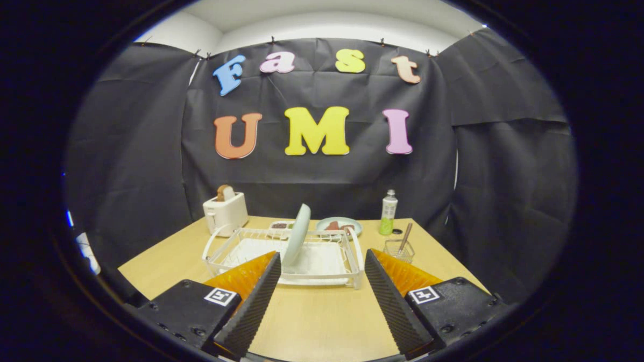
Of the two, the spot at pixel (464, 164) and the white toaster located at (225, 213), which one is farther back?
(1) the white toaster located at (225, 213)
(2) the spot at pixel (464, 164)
2
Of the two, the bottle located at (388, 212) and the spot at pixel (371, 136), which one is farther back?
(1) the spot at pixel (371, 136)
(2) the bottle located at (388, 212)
1
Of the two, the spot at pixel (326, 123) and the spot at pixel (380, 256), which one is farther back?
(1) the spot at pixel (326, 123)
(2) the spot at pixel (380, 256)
1
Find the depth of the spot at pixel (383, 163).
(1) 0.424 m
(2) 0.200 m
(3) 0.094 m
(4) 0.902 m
4
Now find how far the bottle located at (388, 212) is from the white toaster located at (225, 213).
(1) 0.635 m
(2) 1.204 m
1
